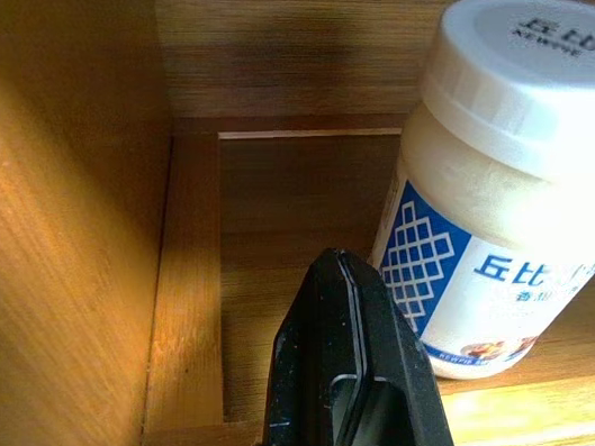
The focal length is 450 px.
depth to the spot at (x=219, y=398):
0.135 m.
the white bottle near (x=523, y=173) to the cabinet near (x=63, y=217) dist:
0.090 m.
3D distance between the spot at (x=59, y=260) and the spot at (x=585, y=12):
0.125 m.
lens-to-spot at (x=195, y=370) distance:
0.141 m.
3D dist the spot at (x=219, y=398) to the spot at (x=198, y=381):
0.009 m.
